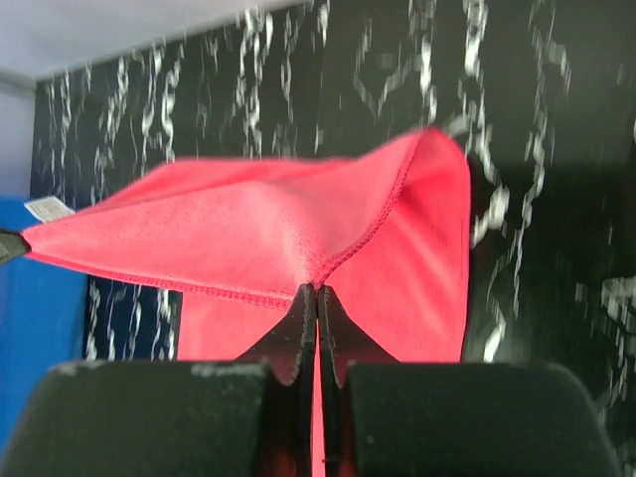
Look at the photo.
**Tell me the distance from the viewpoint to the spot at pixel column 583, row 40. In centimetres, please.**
23.5 cm

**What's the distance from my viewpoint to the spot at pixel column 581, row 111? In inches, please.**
9.2 in

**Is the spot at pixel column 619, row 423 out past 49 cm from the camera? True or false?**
false

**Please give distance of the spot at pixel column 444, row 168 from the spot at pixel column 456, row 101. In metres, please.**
0.051 m

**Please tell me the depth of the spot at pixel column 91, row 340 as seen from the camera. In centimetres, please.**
54.3 cm

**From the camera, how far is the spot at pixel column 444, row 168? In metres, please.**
0.268 m

